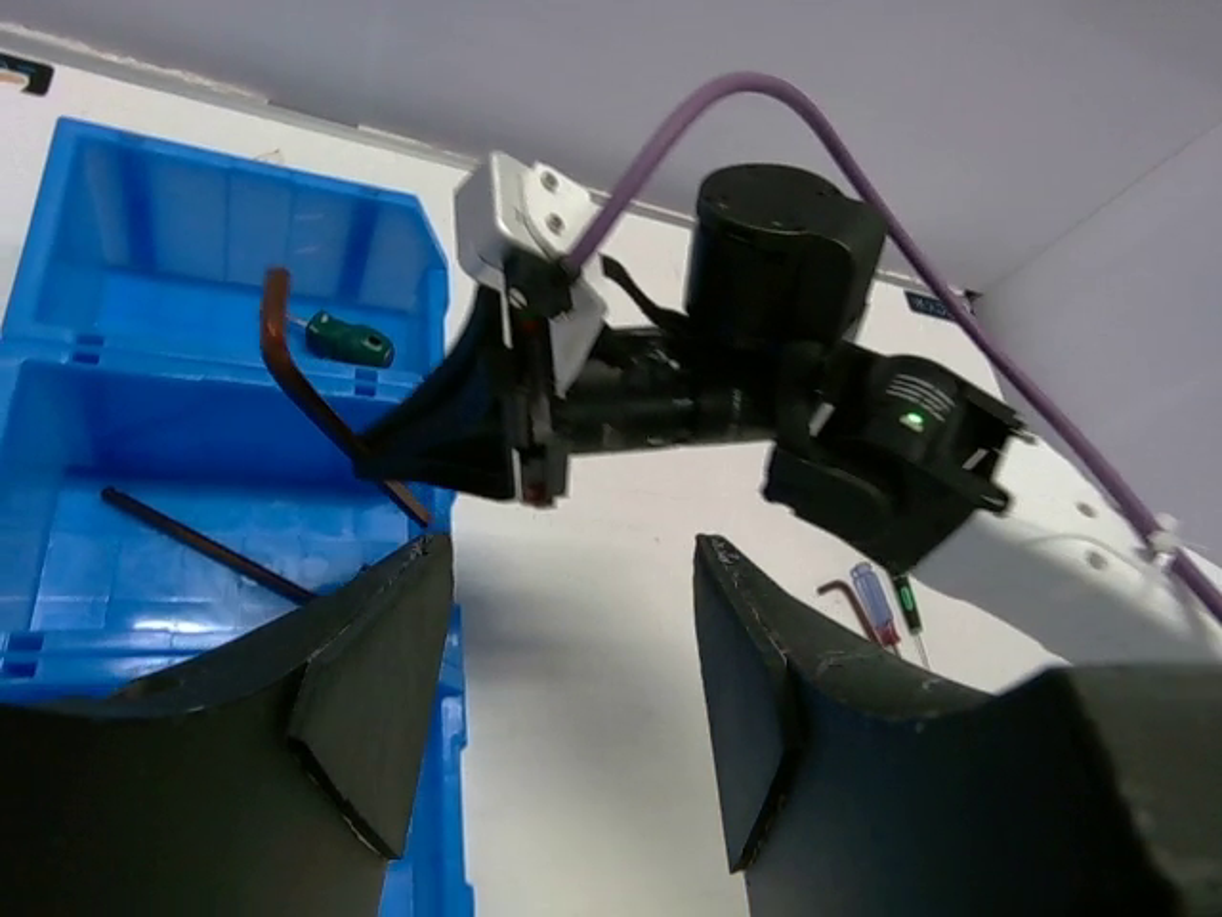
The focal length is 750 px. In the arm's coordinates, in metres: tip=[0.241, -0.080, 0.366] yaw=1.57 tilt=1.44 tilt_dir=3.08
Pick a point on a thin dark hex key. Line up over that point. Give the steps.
Thin dark hex key: pixel (201, 545)
Spot straight below the gripper: (316, 783)
Gap right in the picture ≈ -0.091 m
Gap up in the picture ≈ 0.125 m
Picture right, in the arm's axes = (cos(yaw), sin(yaw)) = (cos(1.57), sin(1.57)) = (0.001, 1.000)
Picture up, in the arm's axes = (-sin(yaw), cos(yaw)) = (-1.000, 0.001)
Move = gap right × picture right + gap up × picture up = -0.091 × (0.001, 1.000) + 0.125 × (-1.000, 0.001) = (-0.125, -0.091) m
New position = tip + move = (0.241, -0.080) + (-0.125, -0.091) = (0.116, -0.171) m
Length of the move = √((-0.125)² + (-0.091)²) = 0.155 m
Lined up before the move (within 0.02 m)? 0.155 ≥ 0.02, so no
